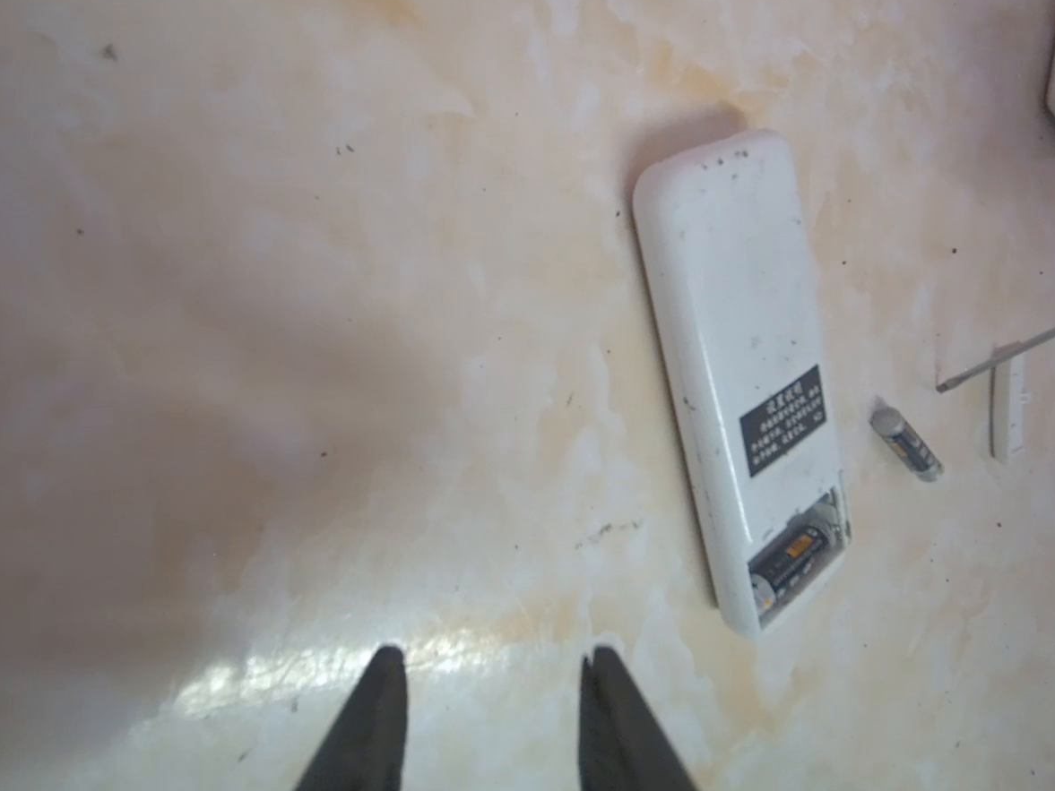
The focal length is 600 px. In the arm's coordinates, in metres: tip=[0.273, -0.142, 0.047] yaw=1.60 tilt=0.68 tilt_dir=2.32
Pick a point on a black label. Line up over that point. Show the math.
Black label: pixel (780, 423)
Where the gripper would land: (384, 585)
Offset right in the image ≈ 0.109 m
Offset up in the image ≈ 0.026 m
Image right, in the arm's axes = (cos(yaw), sin(yaw)) = (cos(1.60), sin(1.60)) = (-0.029, 1.000)
Image up, in the arm's axes = (-sin(yaw), cos(yaw)) = (-1.000, -0.029)
Move = offset right · image right + offset up · image up = 0.109 · (-0.029, 1.000) + 0.026 · (-1.000, -0.029) = (-0.029, 0.108) m
Target = tip + move = (0.273, -0.142) + (-0.029, 0.108) = (0.244, -0.034) m
Distance to move = √((-0.029)² + 0.108²) = 0.112 m
Lined up before moving (within 0.02 m)? 0.112 ≥ 0.02, so no
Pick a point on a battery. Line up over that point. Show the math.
Battery: pixel (894, 426)
Where the gripper would land: (384, 585)
Offset right in the image ≈ 0.195 m
Offset up in the image ≈ 0.015 m
Image right, in the arm's axes = (cos(yaw), sin(yaw)) = (cos(1.60), sin(1.60)) = (-0.029, 1.000)
Image up, in the arm's axes = (-sin(yaw), cos(yaw)) = (-1.000, -0.029)
Move = offset right · image right + offset up · image up = 0.195 · (-0.029, 1.000) + 0.015 · (-1.000, -0.029) = (-0.021, 0.195) m
Target = tip + move = (0.273, -0.142) + (-0.021, 0.195) = (0.252, 0.053) m
Distance to move = √((-0.021)² + 0.195²) = 0.196 m
Lined up before moving (within 0.02 m)? 0.196 ≥ 0.02, so no
